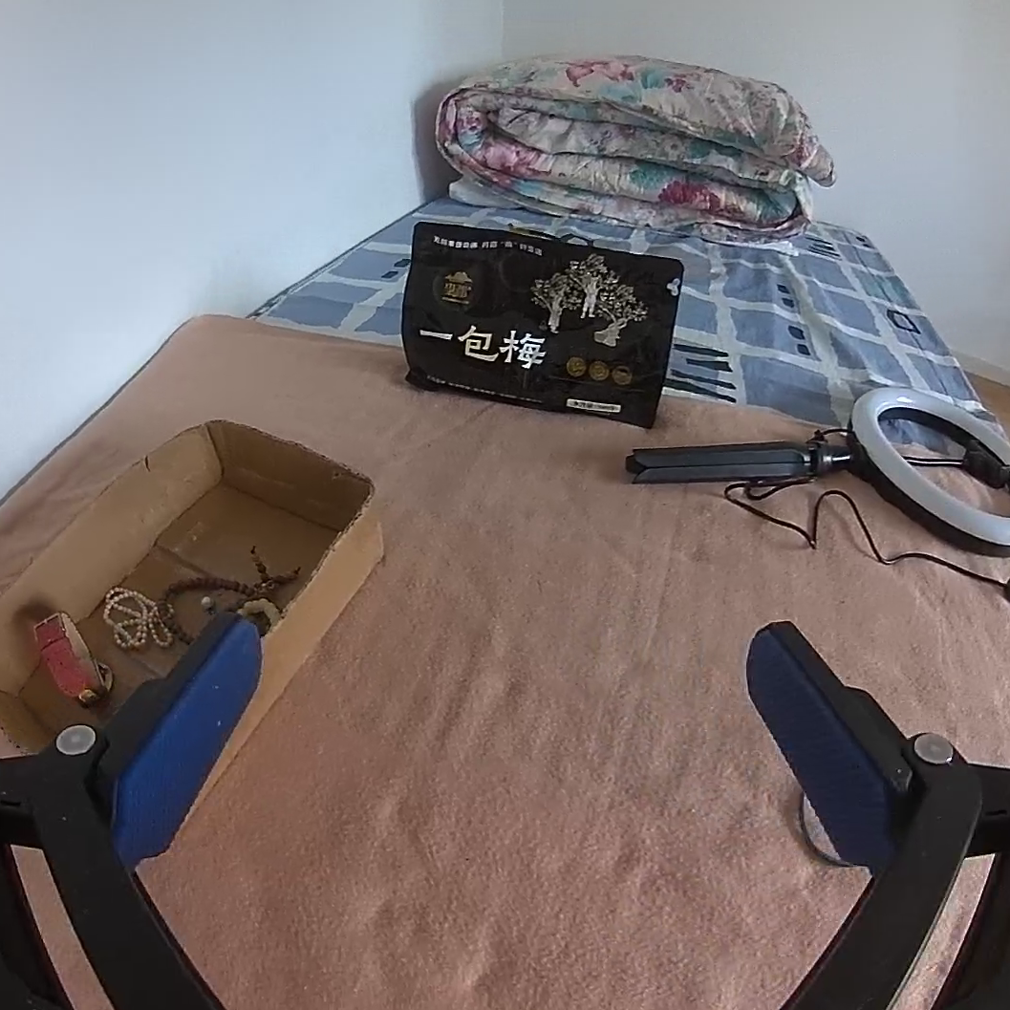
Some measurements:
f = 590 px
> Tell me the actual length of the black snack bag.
23.7 cm.
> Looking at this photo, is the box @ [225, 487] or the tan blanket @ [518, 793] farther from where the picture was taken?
The box.
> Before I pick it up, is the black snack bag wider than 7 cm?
Yes.
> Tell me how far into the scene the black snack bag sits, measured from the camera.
50.2 cm.
